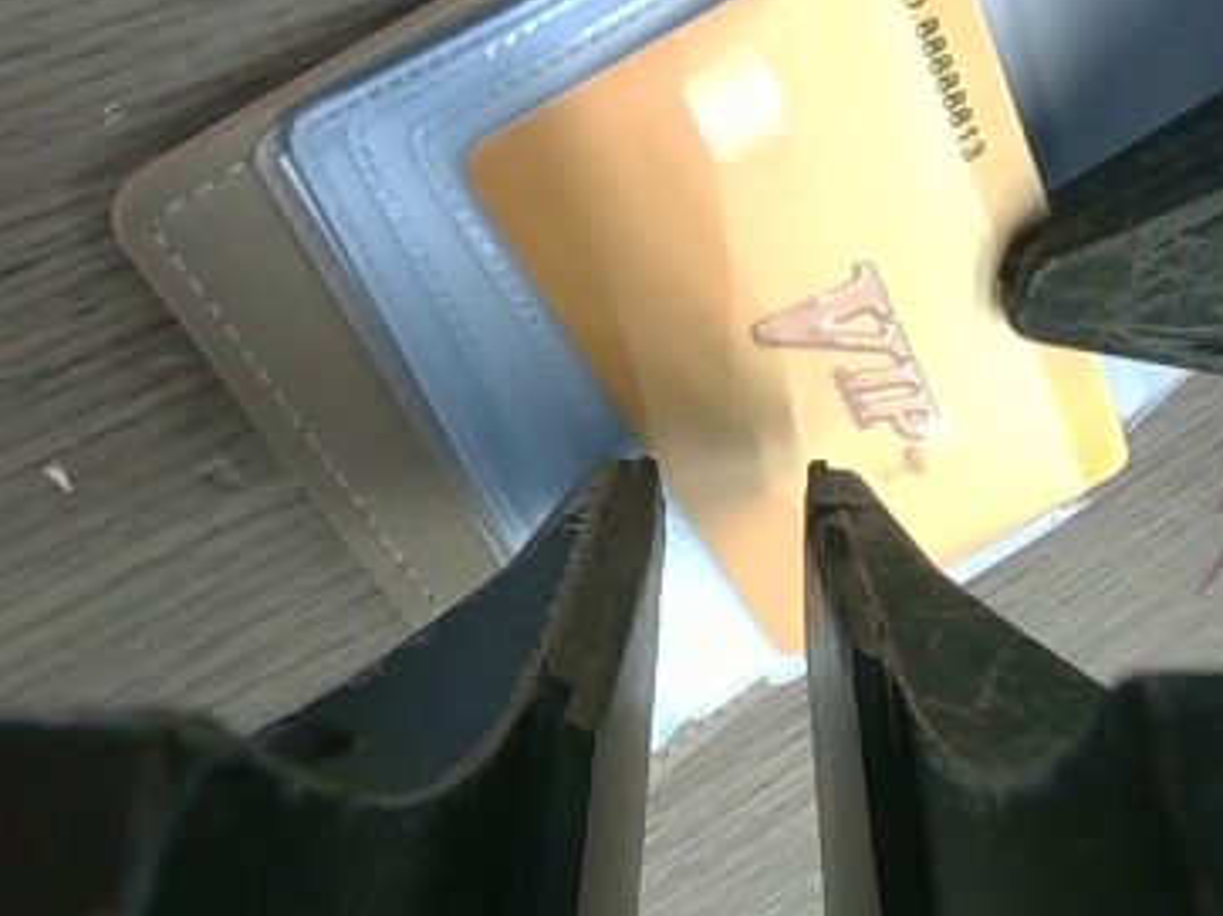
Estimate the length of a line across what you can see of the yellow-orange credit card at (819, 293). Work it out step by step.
True size ≈ 5.5 cm
Endpoints: (619, 404), (1034, 176)
Size in pixels = √((1034 − 619)² + (404 − 176)²) = 474 px
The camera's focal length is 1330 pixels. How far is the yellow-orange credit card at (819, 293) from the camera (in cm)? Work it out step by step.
Depth = focal length × true size / size in pixels = 1330 × 5.5 / 474 = 15.4 cm
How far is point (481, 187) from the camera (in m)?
0.135
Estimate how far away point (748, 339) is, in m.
0.150
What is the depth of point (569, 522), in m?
0.121
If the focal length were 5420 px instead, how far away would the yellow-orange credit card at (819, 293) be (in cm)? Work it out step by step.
Depth = focal length × true size / size in pixels = 5420 × 5.5 / 474 = 62.9 cm
